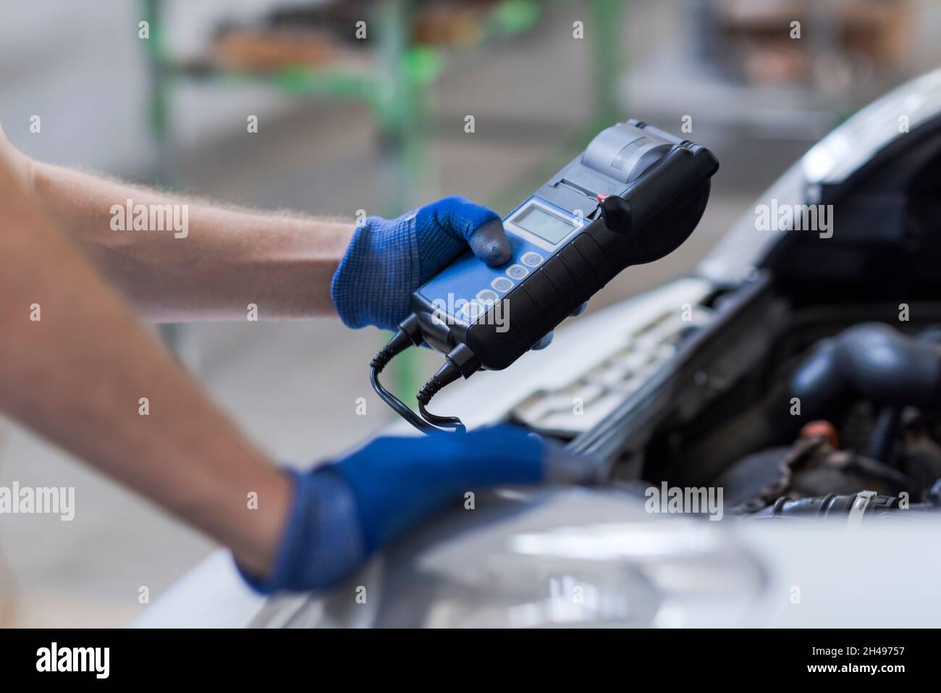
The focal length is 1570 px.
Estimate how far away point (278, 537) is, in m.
0.734
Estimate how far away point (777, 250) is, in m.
1.269
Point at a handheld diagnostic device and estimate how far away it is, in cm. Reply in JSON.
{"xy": [554, 256], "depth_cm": 96.2}
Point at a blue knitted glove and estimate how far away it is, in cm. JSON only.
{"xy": [400, 497], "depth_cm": 75.5}
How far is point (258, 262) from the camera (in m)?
1.035
